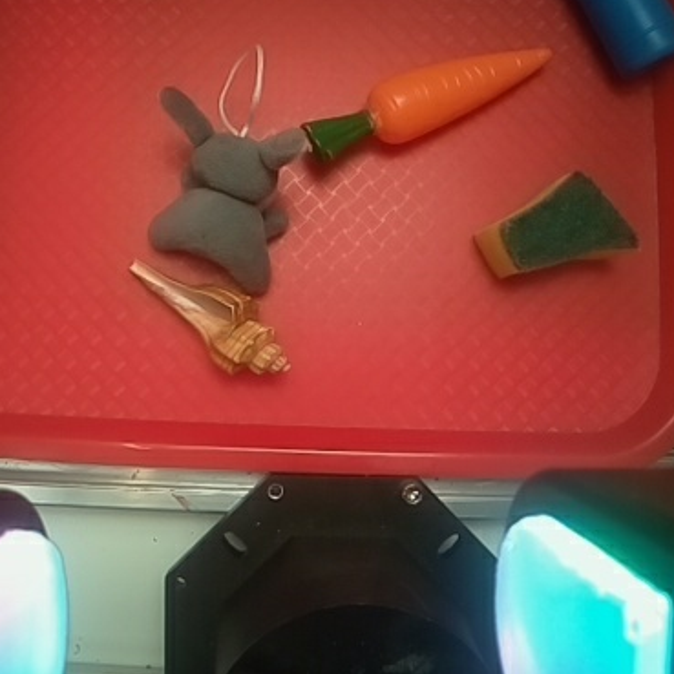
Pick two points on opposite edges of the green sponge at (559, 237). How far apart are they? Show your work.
Actual span: about 5.9 cm
Endpoints: (499, 277), (611, 204)
Apparent span = sqrt((611 - 499)^2 + (277 - 204)^2) = 134 px
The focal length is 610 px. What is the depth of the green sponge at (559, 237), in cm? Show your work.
Distance = focal length * actual span / apparent span = 610 * 5.9 / 134 = 26.9 cm
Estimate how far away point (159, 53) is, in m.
0.29
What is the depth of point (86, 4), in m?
0.30
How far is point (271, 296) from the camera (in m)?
0.29
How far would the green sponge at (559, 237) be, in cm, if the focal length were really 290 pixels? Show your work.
Distance = focal length * actual span / apparent span = 290 * 5.9 / 134 = 12.8 cm
